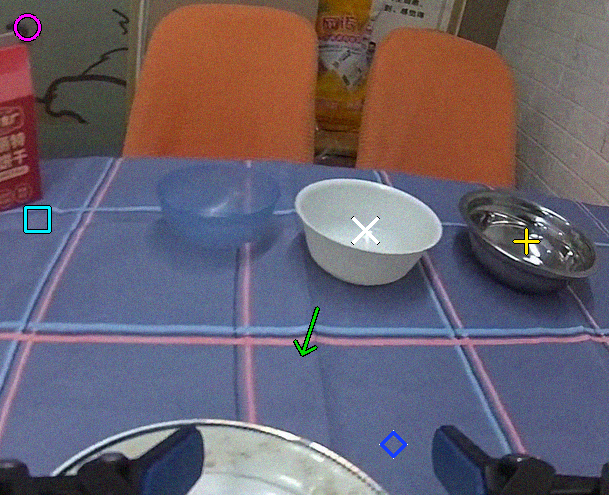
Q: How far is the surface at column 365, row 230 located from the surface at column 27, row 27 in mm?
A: 1403 mm
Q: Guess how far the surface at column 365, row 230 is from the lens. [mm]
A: 417 mm
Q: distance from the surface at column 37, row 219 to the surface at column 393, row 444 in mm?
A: 363 mm
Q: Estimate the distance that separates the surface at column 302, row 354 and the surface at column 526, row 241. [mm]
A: 269 mm
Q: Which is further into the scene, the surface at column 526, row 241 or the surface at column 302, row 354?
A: The surface at column 526, row 241
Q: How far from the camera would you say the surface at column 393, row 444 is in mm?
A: 244 mm
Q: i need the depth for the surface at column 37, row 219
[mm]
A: 393 mm
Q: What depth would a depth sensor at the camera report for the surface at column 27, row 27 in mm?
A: 1193 mm
